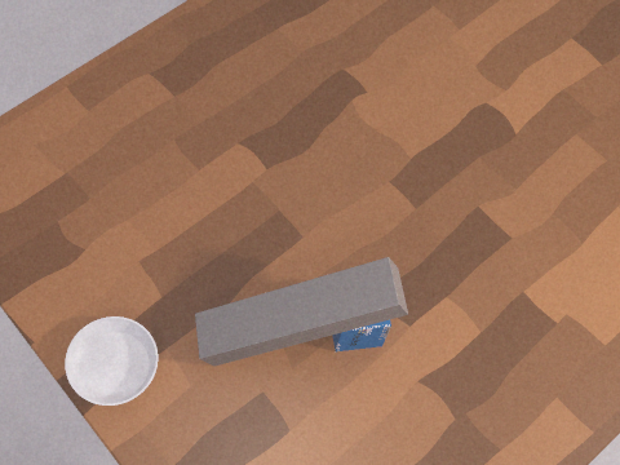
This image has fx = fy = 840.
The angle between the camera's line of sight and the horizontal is 63°.
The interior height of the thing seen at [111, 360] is 1.9 cm.
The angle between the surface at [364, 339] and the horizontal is 90°.
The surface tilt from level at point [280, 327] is 25°.
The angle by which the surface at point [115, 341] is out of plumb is 90°.
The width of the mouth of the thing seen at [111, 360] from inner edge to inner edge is 9.3 cm.
